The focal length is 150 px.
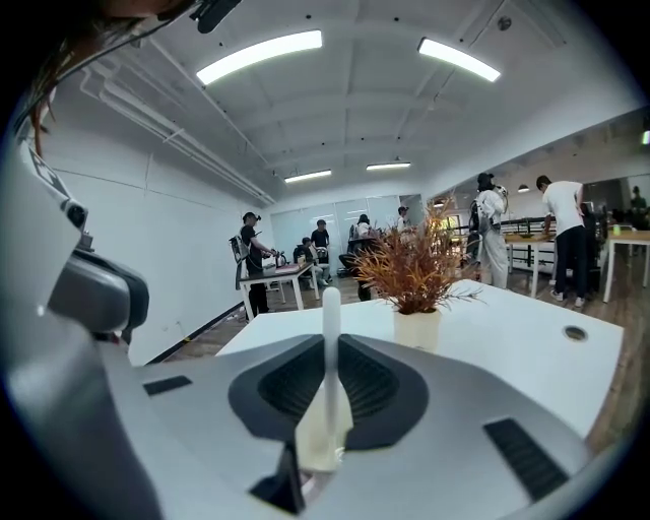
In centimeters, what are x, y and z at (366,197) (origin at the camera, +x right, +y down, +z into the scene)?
(118.4, -190.7, 452.7)

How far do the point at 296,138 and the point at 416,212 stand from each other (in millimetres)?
4336

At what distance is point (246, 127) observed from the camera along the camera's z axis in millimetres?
2278

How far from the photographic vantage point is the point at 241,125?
2190 millimetres

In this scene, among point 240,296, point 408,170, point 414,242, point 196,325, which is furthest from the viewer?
point 408,170

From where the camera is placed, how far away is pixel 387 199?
14.837 ft

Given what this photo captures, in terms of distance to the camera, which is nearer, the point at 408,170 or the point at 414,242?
the point at 414,242

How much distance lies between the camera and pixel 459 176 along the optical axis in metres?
2.785

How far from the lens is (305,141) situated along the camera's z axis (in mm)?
3219

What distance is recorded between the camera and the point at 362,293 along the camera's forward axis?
59.49 inches

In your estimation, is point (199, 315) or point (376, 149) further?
point (376, 149)

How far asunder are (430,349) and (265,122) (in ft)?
12.410

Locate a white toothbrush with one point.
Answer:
[332, 334]

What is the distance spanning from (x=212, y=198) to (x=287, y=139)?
84.96 inches

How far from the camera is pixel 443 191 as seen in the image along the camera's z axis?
3520 millimetres

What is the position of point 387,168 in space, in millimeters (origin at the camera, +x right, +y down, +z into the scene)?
(1926, -2947, 4392)

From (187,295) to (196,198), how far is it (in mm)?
1655

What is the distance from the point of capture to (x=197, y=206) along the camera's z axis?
215.4 centimetres
